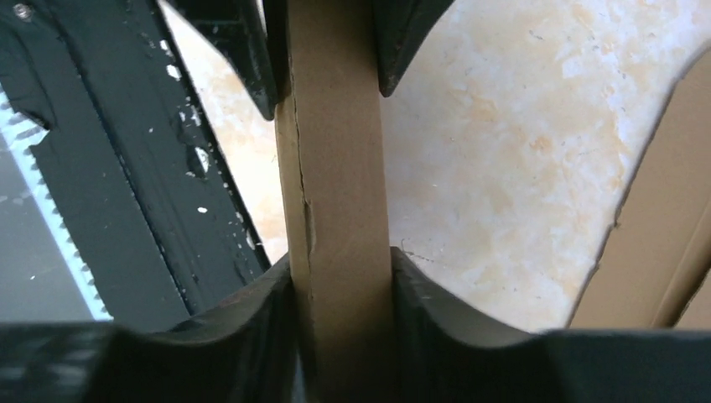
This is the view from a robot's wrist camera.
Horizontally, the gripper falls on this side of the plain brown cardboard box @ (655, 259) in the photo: left
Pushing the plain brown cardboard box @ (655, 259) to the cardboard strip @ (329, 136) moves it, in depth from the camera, closer
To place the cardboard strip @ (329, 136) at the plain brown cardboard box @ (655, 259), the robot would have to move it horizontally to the right in the image.
